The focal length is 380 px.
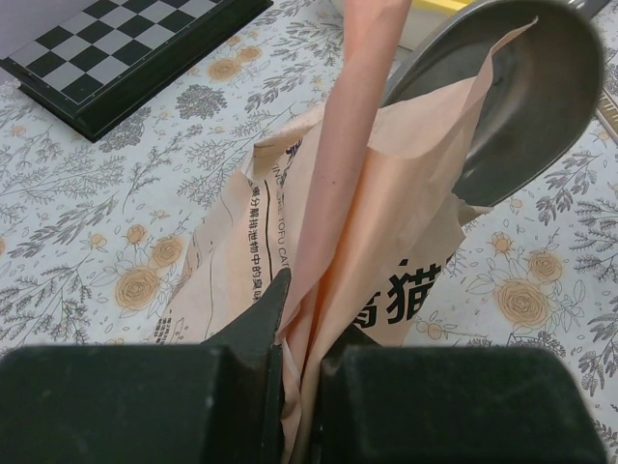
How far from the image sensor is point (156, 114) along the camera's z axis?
0.436 meters

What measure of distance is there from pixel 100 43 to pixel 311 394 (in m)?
0.512

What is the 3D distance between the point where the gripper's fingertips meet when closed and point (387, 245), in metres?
0.076

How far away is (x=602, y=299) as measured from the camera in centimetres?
30.4

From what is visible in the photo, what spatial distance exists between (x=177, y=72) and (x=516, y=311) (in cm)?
44.8

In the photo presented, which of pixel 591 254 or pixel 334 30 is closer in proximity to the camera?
pixel 591 254

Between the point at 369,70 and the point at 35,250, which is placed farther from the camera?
the point at 35,250

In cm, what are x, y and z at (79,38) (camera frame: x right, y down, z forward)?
(-26.9, -23.9, 45.3)

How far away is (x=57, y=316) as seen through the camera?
324 mm

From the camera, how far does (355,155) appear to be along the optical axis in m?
0.068

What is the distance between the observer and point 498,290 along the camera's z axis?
1.026 ft

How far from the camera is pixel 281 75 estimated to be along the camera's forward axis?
0.454 metres

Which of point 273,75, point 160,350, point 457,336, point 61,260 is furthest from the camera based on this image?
point 273,75

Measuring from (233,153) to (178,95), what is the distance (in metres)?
0.120

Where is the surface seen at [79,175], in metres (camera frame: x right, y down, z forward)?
(-0.235, -0.064, 0.399)

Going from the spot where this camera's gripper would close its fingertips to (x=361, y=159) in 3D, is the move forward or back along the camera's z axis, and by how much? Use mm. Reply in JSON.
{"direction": "back", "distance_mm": 79}

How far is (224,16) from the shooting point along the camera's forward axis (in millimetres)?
479

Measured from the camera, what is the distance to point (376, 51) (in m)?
0.063

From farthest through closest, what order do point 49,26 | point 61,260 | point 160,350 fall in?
point 49,26
point 61,260
point 160,350

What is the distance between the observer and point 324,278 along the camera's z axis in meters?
0.082

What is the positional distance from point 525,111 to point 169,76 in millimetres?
417

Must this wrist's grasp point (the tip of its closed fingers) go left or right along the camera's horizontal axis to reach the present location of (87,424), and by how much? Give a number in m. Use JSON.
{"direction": "left", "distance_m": 0.016}

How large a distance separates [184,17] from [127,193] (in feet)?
0.790

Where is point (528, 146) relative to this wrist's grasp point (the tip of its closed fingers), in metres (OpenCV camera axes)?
(0.102, -0.057, 0.017)

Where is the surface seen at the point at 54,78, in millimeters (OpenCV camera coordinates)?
(-277, -176, 420)

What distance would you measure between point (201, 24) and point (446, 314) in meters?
0.427

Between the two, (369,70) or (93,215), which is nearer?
(369,70)
